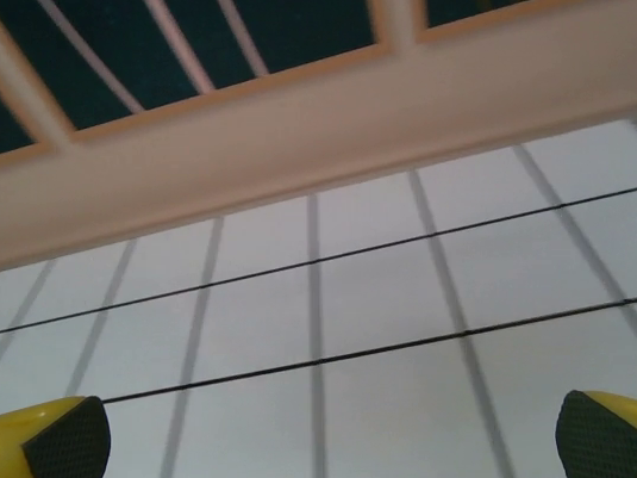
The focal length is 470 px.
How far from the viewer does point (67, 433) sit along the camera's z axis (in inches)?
3.16

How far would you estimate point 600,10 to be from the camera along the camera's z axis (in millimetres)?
406

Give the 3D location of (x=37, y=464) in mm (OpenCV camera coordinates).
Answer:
(-44, 35, 72)

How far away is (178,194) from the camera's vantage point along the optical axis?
515mm

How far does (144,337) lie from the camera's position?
386 millimetres

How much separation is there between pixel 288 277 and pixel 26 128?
1.005ft

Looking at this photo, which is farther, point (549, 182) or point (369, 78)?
point (369, 78)

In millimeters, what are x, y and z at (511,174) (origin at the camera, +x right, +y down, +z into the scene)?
(169, -56, 410)

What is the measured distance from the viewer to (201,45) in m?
0.417

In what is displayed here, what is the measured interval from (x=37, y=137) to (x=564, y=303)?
493mm

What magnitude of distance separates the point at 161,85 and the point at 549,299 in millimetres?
374

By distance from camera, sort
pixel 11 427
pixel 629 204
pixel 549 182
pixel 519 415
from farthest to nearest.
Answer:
pixel 549 182 > pixel 629 204 > pixel 519 415 > pixel 11 427

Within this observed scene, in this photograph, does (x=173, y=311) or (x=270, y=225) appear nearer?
(x=173, y=311)

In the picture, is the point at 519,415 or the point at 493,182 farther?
the point at 493,182

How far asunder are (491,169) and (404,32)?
0.472 ft

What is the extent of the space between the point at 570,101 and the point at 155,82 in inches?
15.69

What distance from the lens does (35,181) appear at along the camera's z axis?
50.3 centimetres

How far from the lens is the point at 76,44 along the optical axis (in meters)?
0.414

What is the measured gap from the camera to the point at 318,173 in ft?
1.623

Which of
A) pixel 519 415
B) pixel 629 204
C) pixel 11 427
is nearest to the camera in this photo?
pixel 11 427

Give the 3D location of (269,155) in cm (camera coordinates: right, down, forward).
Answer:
(-5.0, -8.6, 48.8)

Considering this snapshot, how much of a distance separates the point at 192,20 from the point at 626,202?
380mm

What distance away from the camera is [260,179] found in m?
0.503
